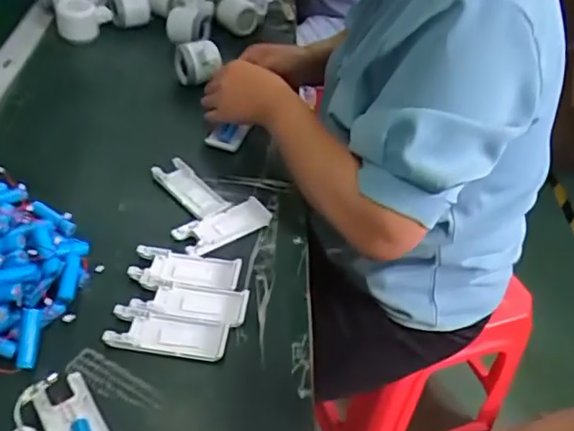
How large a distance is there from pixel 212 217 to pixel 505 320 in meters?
0.574

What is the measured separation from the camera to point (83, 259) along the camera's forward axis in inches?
22.52

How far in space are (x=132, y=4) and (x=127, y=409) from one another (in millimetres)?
713

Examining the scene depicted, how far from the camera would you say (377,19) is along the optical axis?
65.2 centimetres

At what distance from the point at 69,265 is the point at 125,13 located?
591 mm

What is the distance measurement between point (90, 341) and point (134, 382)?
0.059m

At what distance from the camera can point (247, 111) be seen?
0.698 m

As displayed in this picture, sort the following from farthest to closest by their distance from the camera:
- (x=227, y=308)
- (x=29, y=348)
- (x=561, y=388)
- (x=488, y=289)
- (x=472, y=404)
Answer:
(x=561, y=388), (x=472, y=404), (x=488, y=289), (x=227, y=308), (x=29, y=348)

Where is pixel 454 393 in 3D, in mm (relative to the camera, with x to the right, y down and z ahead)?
(377, 399, 1294)

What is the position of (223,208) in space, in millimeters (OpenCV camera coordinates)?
(-71, -8, 647)

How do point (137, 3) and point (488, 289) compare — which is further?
point (137, 3)

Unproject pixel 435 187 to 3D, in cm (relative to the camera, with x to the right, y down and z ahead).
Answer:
(14.2, -2.7, 55.3)

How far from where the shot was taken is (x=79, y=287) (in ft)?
1.807

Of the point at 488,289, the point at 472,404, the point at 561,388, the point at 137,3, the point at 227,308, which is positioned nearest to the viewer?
the point at 227,308

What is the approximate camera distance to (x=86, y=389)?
0.473m

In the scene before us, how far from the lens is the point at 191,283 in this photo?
1.846 ft

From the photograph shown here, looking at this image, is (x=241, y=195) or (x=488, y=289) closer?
(x=241, y=195)

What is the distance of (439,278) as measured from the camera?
72.6cm

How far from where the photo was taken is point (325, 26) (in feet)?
4.548

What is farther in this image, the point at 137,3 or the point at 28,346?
the point at 137,3

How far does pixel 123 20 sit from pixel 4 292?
646 millimetres

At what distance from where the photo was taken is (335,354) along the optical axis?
75.2 cm

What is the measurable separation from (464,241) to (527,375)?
3.885ft
